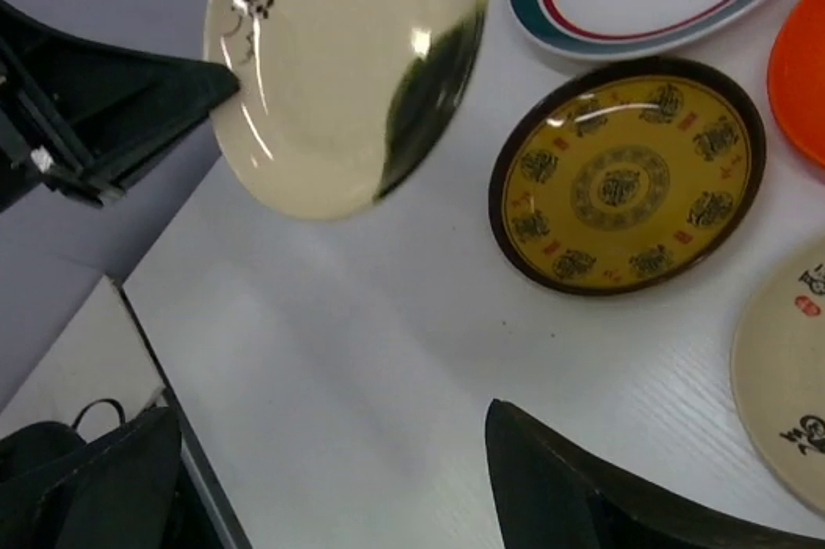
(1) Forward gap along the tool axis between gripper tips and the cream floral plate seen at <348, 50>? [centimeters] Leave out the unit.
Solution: 17
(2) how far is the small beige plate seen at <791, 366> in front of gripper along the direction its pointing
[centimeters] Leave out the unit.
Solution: 9
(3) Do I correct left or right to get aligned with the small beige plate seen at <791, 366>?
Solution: right
